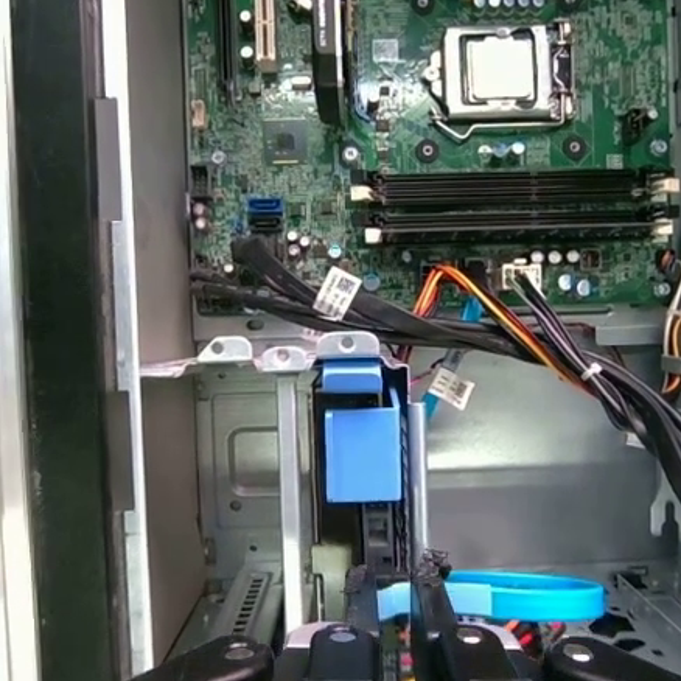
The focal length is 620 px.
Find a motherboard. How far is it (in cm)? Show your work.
Position in the image: (394, 123)
Edge pixels: (188, 139), (669, 139)
Apparent span = 669 - 188 = 481 px
True span: about 24.5 cm
Distance = focal length * true span / apparent span = 620 * 24.5 / 481 = 31.6 cm
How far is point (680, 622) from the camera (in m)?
0.28
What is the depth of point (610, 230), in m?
0.30
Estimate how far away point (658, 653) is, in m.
0.26
